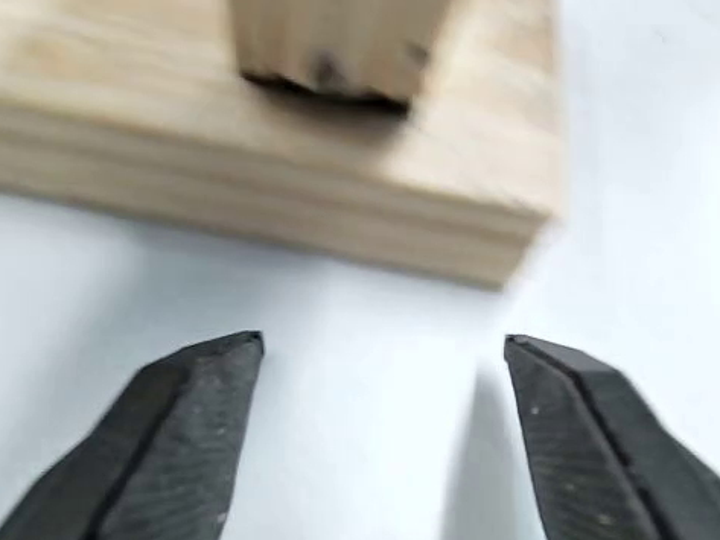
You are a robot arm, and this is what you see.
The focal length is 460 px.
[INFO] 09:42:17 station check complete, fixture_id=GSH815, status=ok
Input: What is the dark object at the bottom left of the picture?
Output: One of your gripper fingers
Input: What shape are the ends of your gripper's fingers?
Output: Tapered, narrowing towards the tip
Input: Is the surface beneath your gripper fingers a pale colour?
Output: Yes, the surface is a pale white.
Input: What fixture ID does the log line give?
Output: The fixture ID in the log is GSH815.
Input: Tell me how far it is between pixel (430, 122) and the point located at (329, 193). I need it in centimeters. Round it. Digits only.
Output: 3
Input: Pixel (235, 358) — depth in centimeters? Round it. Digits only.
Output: 8
